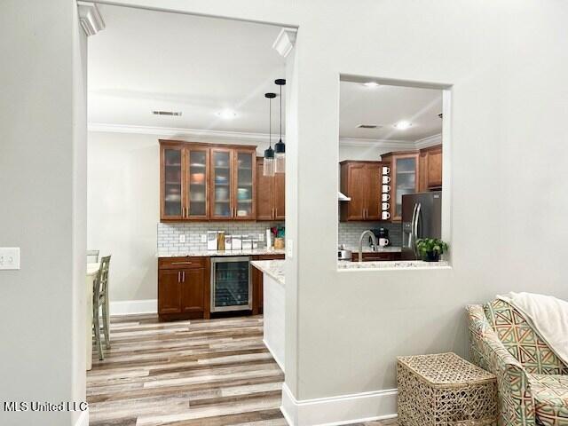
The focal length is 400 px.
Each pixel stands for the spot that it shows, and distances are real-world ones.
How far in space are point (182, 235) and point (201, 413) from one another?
140 inches

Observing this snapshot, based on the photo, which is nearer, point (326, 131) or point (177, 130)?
point (326, 131)

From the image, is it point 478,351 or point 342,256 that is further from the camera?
point 342,256

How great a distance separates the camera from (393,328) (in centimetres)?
265

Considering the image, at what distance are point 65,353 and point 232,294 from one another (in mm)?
3502

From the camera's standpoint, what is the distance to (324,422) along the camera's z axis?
2533 millimetres

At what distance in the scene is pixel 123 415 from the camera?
2.71 metres

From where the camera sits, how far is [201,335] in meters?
4.63

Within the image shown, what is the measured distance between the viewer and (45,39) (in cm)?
211

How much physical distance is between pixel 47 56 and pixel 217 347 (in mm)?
3122

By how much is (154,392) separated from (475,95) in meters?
3.25

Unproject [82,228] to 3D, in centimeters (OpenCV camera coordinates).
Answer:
(-117, 9, 230)

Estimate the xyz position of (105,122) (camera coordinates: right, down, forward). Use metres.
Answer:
(-2.46, -1.25, 5.44)

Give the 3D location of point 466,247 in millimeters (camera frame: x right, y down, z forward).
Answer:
(1273, 239, 2760)

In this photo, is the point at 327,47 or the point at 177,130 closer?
the point at 327,47

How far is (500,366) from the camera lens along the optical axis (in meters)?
2.19

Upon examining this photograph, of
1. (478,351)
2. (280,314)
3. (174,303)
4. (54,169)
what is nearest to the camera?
(54,169)

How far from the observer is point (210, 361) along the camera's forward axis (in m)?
3.76

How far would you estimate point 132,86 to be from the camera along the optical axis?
157 inches

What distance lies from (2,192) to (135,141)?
3.90 m

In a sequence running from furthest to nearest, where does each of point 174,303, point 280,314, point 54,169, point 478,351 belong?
1. point 174,303
2. point 280,314
3. point 478,351
4. point 54,169

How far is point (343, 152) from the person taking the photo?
22.0ft

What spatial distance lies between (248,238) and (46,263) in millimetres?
4181
